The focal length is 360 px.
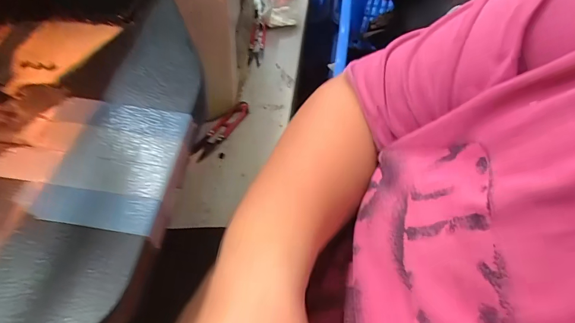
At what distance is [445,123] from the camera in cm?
22.5

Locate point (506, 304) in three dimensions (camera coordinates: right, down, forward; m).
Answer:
(0.103, 0.067, 0.170)

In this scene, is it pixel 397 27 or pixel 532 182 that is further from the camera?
pixel 397 27

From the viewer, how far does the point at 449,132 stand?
0.224m

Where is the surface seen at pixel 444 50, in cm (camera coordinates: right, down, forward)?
(10.2, -7.2, 23.3)

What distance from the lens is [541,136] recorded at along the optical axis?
179 mm

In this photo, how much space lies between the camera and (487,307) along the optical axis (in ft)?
0.573

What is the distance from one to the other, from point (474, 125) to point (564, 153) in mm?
50

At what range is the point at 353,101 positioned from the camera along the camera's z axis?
0.298m

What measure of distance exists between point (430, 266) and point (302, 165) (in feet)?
0.379

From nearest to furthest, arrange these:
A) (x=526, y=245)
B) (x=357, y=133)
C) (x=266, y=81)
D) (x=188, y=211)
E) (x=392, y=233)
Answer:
(x=526, y=245) < (x=392, y=233) < (x=357, y=133) < (x=188, y=211) < (x=266, y=81)

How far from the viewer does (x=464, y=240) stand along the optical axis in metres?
0.189

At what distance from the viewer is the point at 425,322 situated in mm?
193

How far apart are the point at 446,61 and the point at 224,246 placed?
0.181 m

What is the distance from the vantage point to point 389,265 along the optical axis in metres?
0.218

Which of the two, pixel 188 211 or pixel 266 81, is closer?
pixel 188 211

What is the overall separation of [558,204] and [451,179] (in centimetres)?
5.4

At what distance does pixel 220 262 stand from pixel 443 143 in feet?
0.508

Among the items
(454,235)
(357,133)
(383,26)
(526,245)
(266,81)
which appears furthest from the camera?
(383,26)

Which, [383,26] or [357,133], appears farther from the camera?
[383,26]

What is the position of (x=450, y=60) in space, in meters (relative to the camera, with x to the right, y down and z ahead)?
(0.104, -0.064, 0.229)

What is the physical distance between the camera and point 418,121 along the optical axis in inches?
9.70

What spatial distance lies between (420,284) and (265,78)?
0.379 m
